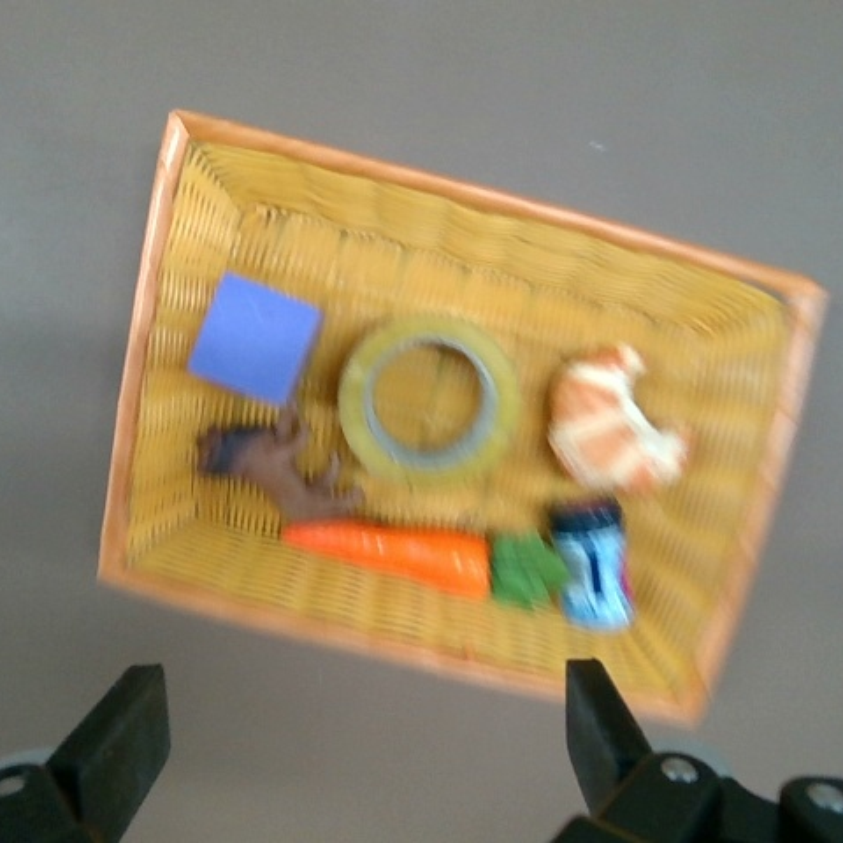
From the wrist camera, does the small can show up left or right of the gripper? Reply in plain English. -> Looks like right.
If I wanted my jaws lined up with the carrot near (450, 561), how far would I slide sideways? Reply in plain English. -> 1.5 inches to the right, roughly.
How far must the end effector move forward until its tips are level with the small can? Reply in plain English. -> About 10.4 inches.
how far forward must the claw go to be level with the yellow woven tray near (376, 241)
Reply in plain English. -> Close to 11.8 inches.
Would the gripper still be short of the carrot after advancing 5.9 inches in the direction it points? -> Yes
